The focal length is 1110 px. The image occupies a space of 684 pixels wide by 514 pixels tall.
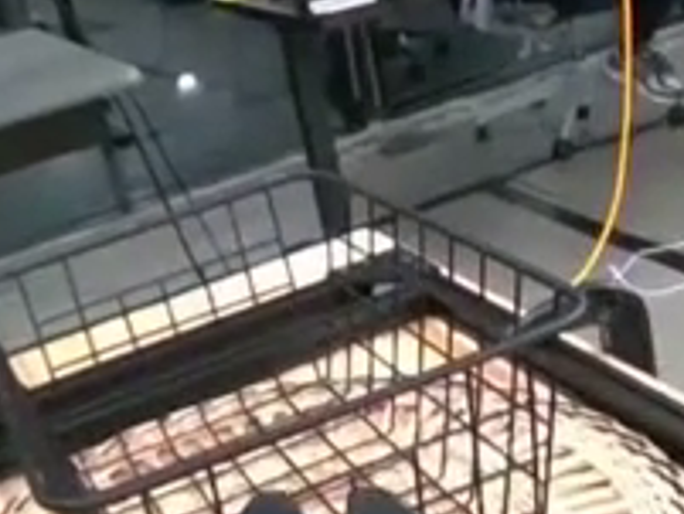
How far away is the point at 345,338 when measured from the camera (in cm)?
72.0

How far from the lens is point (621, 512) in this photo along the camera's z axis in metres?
0.502

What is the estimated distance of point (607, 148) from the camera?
3.413 metres

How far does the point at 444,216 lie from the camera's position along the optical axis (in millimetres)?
3184

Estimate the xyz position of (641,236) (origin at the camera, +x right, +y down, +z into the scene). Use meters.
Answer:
(0.728, -0.044, 2.827)

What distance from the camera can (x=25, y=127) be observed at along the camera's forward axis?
97.6cm

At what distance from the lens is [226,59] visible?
146.50 inches

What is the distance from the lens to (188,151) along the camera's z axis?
376.6 cm

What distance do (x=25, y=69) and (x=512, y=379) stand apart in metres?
0.712

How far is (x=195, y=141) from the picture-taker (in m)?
3.764

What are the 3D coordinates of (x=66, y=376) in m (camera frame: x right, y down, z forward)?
(-0.183, 0.079, 0.714)

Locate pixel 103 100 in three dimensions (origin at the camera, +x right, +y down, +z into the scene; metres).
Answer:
(-0.218, -0.141, 1.001)

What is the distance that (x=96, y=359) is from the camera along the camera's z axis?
760mm
